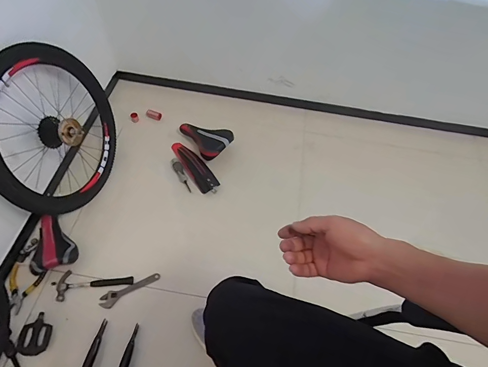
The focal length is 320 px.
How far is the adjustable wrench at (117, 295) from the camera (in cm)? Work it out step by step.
Edges: (100, 306), (158, 273)
Actual size parallel to the image plane: about 21.6 cm
Apparent size = sqrt((158 - 100)^2 + (306 - 273)^2) = 67 px
Depth = focal length * actual size / apparent size = 320 * 21.6 / 67 = 103.2 cm
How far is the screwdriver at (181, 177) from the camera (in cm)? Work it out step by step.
Edges: (172, 159), (191, 192)
Actual size parallel to the image plane: about 15.3 cm
Apparent size = sqrt((191 - 172)^2 + (192 - 159)^2) = 38 px
Depth = focal length * actual size / apparent size = 320 * 15.3 / 38 = 128.8 cm
